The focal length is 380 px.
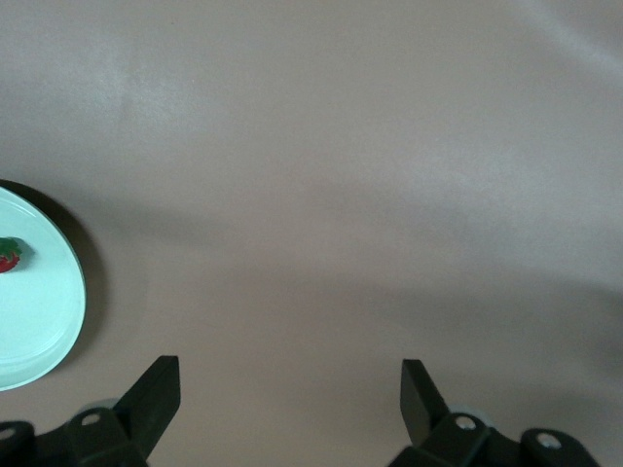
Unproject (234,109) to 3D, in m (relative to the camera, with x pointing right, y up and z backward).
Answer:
(-0.070, 0.112, -0.329)

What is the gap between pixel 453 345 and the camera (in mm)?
396

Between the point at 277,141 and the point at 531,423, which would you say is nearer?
the point at 277,141

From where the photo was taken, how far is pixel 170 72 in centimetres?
31.9

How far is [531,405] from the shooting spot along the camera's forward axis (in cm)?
42.0

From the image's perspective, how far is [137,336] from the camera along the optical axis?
0.367 m

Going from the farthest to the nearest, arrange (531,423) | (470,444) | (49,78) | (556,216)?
(531,423)
(556,216)
(49,78)
(470,444)

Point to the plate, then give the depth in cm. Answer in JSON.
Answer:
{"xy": [45, 322], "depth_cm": 35.1}

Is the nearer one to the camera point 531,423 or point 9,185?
point 9,185

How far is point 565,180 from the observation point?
1.185ft

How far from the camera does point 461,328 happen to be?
0.391m

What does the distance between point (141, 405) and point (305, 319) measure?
0.868ft

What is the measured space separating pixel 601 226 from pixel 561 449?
366 millimetres

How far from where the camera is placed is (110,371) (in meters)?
0.373

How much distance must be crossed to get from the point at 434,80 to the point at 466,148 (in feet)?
0.225

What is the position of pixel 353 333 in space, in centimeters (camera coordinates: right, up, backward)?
(4.0, -9.7, -38.4)

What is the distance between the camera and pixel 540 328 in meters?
0.397

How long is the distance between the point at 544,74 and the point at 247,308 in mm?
351
